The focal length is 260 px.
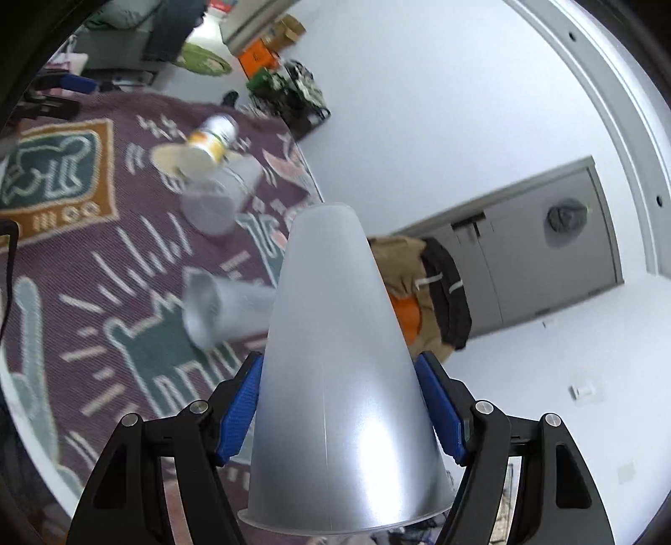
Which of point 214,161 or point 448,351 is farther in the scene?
point 448,351

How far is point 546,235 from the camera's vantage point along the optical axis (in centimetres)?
120.4

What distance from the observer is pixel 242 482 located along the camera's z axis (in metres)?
0.245

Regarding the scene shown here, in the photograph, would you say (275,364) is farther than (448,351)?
No

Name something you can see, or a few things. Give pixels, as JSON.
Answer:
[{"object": "frosted translucent cup", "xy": [336, 369]}]

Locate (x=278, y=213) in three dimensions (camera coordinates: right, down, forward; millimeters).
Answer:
(-118, -145, 476)

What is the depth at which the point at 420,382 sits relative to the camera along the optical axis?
10.0 centimetres

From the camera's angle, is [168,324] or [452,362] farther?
[452,362]

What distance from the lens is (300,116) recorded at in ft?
5.093

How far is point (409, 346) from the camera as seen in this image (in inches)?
39.60

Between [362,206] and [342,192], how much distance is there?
0.611 ft

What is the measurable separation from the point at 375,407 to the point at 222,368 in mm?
277

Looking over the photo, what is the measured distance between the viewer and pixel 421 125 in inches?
54.80

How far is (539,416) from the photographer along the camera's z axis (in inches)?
26.73

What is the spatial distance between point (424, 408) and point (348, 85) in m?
2.114

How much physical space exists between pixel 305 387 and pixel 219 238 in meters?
0.330

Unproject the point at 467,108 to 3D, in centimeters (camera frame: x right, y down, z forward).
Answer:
(81.7, -115.1, 120.5)

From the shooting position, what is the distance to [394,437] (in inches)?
2.81
